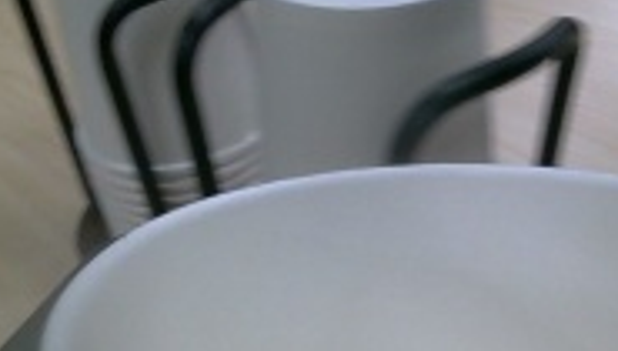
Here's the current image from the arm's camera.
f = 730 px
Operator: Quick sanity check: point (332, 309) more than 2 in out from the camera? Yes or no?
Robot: Yes
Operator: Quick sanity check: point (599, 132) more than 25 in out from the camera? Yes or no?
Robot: No
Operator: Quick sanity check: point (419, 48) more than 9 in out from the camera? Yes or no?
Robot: No
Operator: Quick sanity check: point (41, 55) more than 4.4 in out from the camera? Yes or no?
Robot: Yes
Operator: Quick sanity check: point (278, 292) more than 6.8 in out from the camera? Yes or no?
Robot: No
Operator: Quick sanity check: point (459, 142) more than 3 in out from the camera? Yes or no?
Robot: Yes
